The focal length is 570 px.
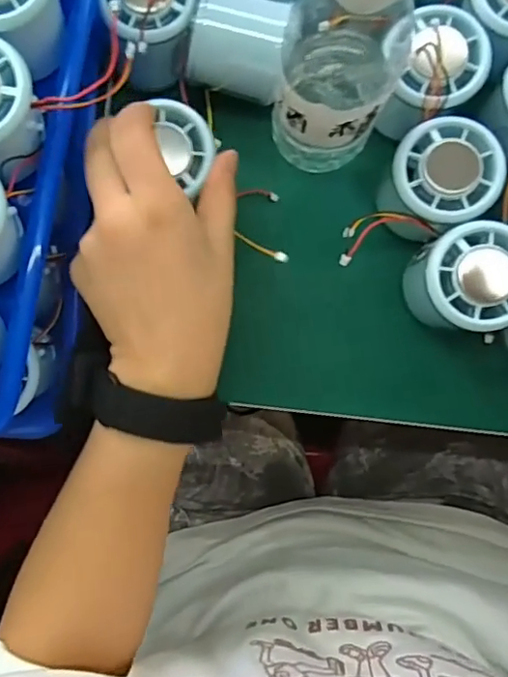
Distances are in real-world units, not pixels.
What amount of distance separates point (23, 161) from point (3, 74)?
41 mm

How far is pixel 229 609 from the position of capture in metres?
0.417

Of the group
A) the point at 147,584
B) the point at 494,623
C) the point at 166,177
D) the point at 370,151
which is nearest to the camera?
the point at 166,177

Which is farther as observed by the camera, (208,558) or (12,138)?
(208,558)

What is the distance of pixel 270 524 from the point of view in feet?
1.628

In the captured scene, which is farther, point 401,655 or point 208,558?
point 208,558

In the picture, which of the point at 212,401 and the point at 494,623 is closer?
the point at 212,401

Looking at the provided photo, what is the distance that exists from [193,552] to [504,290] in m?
0.325

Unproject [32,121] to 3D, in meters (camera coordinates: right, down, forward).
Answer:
(-0.111, -0.108, 0.272)

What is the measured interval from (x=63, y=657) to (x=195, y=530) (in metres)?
0.223

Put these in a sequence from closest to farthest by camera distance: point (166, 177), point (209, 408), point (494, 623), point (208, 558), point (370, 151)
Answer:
1. point (166, 177)
2. point (209, 408)
3. point (370, 151)
4. point (494, 623)
5. point (208, 558)

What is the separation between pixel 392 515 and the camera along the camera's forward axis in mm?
501

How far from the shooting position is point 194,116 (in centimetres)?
30.6

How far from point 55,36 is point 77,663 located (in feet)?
1.080

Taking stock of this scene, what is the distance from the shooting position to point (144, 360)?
0.881 ft

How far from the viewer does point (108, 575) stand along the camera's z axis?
303 millimetres

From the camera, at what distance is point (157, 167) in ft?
0.859

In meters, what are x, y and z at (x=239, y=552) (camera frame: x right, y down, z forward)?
(-0.013, 0.178, 0.475)

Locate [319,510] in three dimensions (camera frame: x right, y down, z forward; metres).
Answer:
(0.055, 0.149, 0.502)

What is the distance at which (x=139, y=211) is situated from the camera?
10.07 inches

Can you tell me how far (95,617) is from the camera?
0.298 metres

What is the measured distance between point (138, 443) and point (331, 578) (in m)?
0.213

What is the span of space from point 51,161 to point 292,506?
36.2 centimetres
